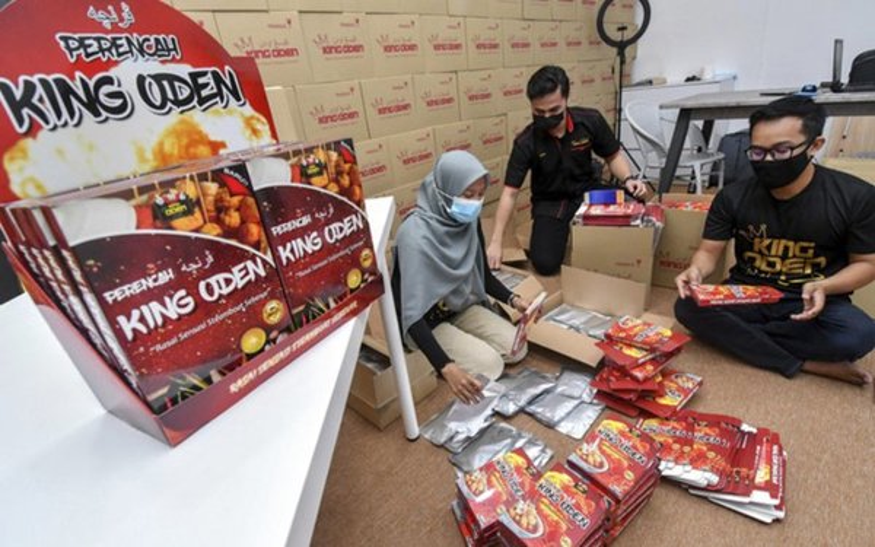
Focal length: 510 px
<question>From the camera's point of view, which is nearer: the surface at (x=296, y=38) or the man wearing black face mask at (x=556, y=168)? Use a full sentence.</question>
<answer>Of the surface at (x=296, y=38) and the man wearing black face mask at (x=556, y=168), nearest the camera position is the surface at (x=296, y=38).</answer>
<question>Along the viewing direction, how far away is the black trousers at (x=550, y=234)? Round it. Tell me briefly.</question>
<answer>The black trousers at (x=550, y=234) sit 2.7 m from the camera.</answer>
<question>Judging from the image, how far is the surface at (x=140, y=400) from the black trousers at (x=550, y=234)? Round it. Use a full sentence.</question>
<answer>The real-world distance between the surface at (x=140, y=400) and the black trousers at (x=550, y=234) is approximately 2.3 m.</answer>
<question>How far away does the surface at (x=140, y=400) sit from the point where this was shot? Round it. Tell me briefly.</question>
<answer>The depth of the surface at (x=140, y=400) is 0.7 m.</answer>
